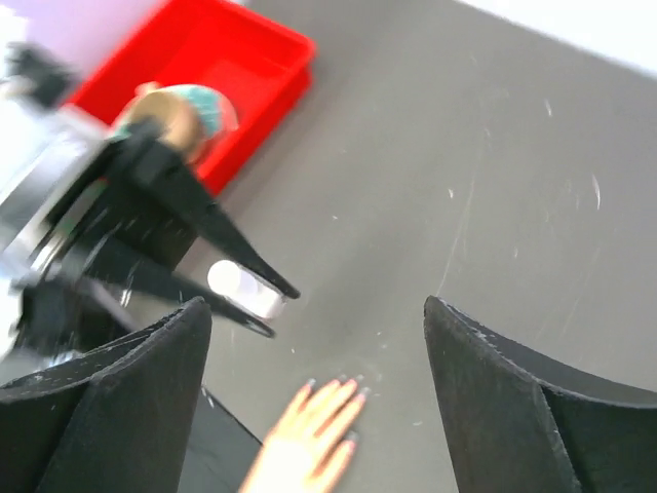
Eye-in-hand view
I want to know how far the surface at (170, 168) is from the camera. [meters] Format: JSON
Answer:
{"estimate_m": 0.182}
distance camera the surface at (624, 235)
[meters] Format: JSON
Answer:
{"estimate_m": 0.486}
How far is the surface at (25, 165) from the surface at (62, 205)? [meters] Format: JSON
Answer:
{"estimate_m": 0.052}
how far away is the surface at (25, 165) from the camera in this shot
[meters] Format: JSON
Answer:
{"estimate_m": 0.122}
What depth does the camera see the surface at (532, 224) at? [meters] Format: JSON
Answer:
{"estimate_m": 0.510}
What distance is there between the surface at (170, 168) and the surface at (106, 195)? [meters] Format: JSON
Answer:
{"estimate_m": 0.029}
